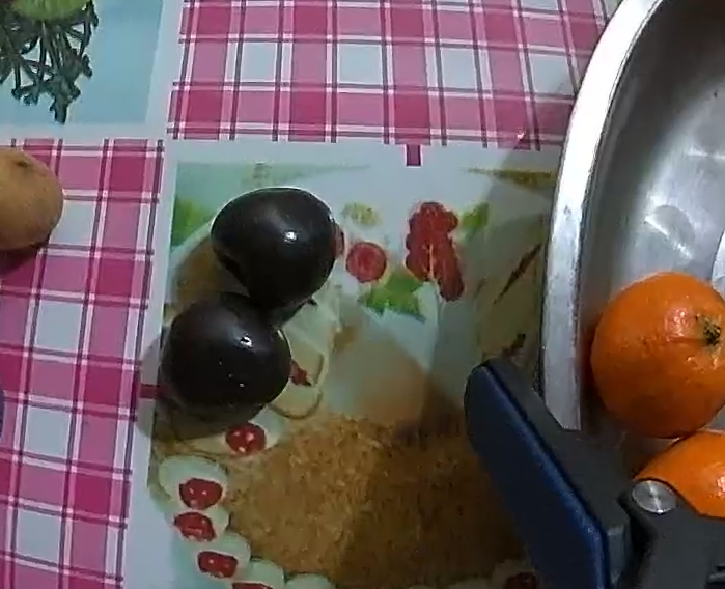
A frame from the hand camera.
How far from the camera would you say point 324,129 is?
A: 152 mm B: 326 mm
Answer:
A
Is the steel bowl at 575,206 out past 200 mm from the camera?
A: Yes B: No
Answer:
B
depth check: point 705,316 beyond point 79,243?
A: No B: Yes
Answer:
A
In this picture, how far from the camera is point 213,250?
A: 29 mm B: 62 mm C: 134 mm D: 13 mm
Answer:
C
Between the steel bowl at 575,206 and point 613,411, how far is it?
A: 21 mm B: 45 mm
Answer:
B
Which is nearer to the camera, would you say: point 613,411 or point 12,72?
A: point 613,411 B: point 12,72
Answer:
A
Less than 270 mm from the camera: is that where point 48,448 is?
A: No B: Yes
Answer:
B
